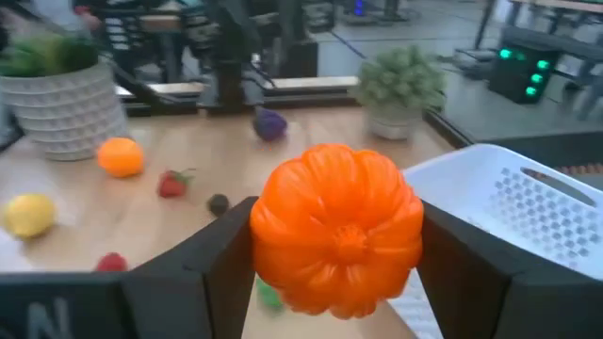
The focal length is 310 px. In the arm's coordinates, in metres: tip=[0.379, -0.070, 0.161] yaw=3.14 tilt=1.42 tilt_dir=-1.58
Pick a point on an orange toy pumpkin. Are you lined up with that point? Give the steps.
Orange toy pumpkin: pixel (336, 240)
Spot straight below the gripper: (329, 219)
Error right in the picture ≈ -0.001 m
Error up in the picture ≈ -0.023 m
Picture right, in the arm's axes = (cos(yaw), sin(yaw)) = (cos(3.14), sin(3.14)) = (-1.000, 0.002)
Picture up, in the arm's axes = (-sin(yaw), cos(yaw)) = (-0.002, -1.000)
Move = error right · picture right + error up · picture up = -0.001 · (-1.000, 0.002) + (-0.023) · (-0.002, -1.000) = (0.001, 0.023) m
New position = tip + move = (0.379, -0.070) + (0.001, 0.023) = (0.380, -0.047) m
Length of the move = √(0.001² + 0.023²) = 0.023 m
Lined up (within 0.02 m)? 0.023 ≥ 0.02, so no
